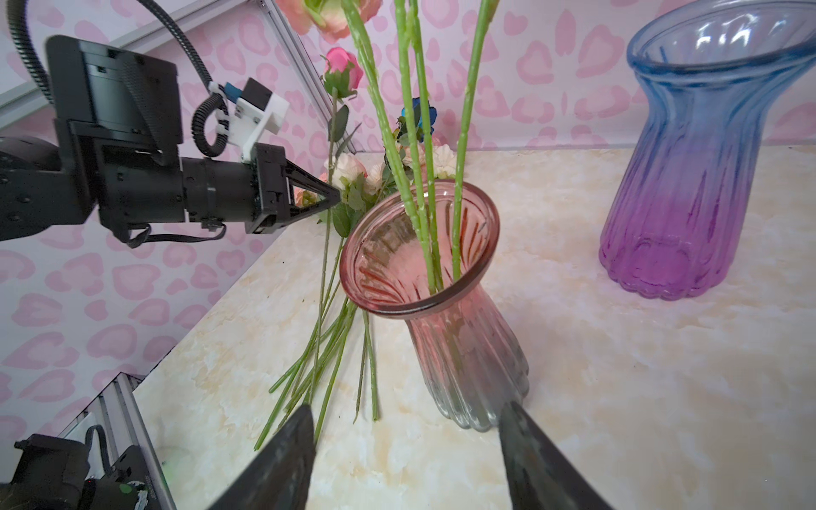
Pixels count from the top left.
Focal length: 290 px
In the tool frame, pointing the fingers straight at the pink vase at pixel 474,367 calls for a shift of 5 cm to the right and 8 cm down.
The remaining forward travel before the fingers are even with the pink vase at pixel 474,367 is 9 cm.
